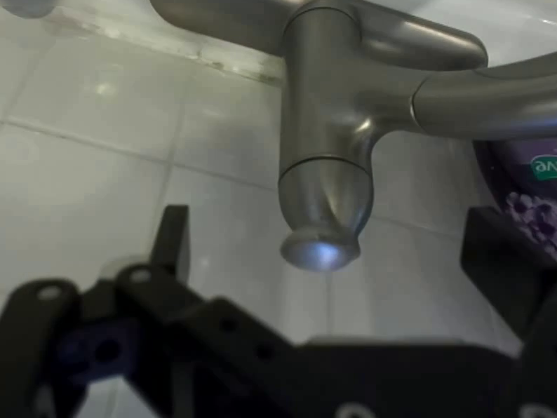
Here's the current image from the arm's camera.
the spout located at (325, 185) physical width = 44 millimetres
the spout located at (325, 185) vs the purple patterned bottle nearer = The spout
